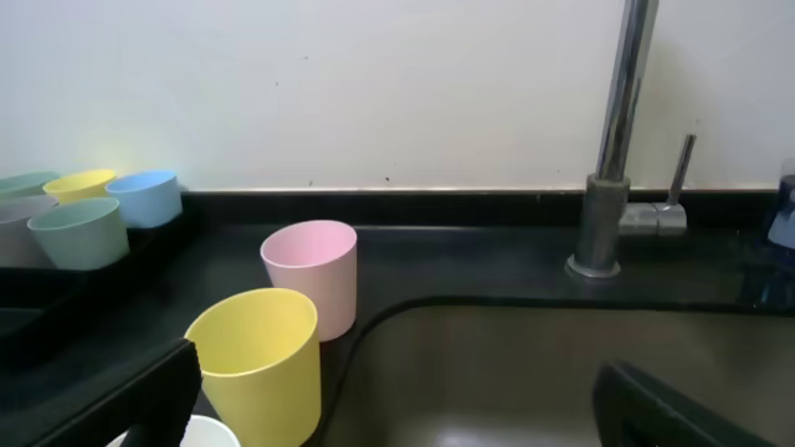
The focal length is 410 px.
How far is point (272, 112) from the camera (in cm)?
48.1
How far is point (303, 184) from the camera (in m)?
0.517
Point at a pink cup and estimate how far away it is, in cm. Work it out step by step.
Pixel: (311, 273)
Edge pixels: (271, 281), (357, 281)
Size in the image = 357 − 271 = 86 px
Physical size ≈ 6.6 cm
Depth = focal length × physical size ÷ size in the image = 410 × 6.6 ÷ 86 = 31.5 cm
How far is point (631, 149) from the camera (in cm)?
44.7
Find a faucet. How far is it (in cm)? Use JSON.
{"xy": [616, 149], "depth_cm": 34.1}
